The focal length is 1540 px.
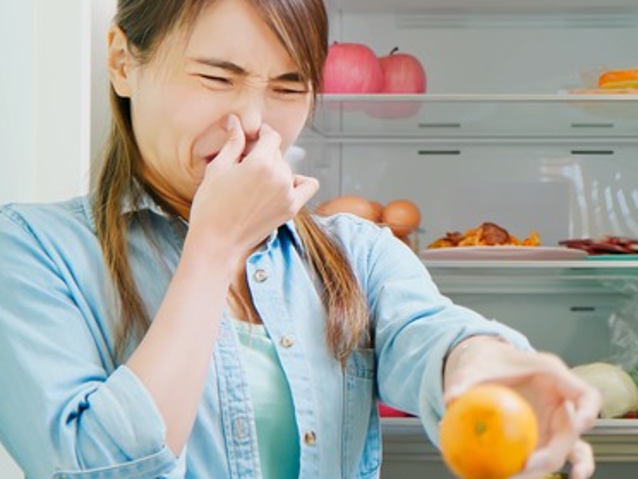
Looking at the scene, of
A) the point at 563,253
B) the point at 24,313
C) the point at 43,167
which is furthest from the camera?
the point at 563,253

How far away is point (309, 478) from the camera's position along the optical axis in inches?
47.5

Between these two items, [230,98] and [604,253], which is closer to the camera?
[230,98]

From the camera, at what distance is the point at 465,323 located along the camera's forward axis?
113 centimetres

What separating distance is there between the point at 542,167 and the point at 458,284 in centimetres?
26

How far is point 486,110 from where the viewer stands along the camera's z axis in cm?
261

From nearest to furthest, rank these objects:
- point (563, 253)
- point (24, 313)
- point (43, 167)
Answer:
point (24, 313), point (43, 167), point (563, 253)

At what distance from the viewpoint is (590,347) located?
264 centimetres

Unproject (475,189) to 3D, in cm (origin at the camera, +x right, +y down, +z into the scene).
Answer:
(27, -9, 269)

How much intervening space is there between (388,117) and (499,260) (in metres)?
0.32

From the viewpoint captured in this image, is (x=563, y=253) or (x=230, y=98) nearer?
(x=230, y=98)

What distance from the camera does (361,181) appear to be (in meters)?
2.72

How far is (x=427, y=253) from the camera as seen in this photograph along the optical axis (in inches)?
97.0

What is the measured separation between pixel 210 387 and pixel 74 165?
1.27 feet

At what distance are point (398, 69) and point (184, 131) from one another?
1.39 metres

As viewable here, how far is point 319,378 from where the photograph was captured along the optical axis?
1.24 m

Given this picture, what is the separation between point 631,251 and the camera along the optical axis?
8.18ft

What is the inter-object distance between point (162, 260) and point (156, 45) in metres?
0.17

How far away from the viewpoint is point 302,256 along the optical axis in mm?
1331

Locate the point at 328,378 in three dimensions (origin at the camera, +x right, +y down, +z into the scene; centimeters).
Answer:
(1, 11, 125)

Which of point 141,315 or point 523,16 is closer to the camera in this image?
point 141,315

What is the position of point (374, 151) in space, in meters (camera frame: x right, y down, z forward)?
(0.10, -0.15, 2.71)

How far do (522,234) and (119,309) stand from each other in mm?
1565
